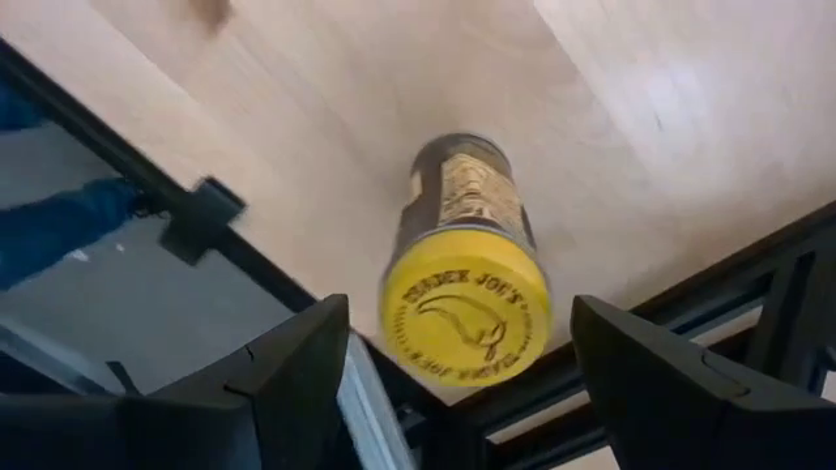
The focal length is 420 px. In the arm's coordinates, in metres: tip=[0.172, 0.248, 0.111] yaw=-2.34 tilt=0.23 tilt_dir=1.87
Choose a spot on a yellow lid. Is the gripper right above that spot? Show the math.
Yellow lid: pixel (465, 311)
Going straight down, the gripper lands at: (460, 296)
Gap right in the picture ≈ 0.001 m
Gap up in the picture ≈ -0.004 m
Picture right, in the arm's axes = (cos(yaw), sin(yaw)) = (cos(-2.34), sin(-2.34)) = (-0.696, -0.718)
Picture up, in the arm's axes = (-sin(yaw), cos(yaw)) = (0.718, -0.696)
Move = gap right × picture right + gap up × picture up = 0.001 × (-0.696, -0.718) + (-0.004) × (0.718, -0.696) = (-0.004, 0.002) m
Goal = tip + move = (0.172, 0.248) + (-0.004, 0.002) = (0.168, 0.250) m
Length of the move = √((-0.004)² + 0.002²) = 0.004 m
Lined up (within 0.02 m)? 0.004 < 0.02, so yes
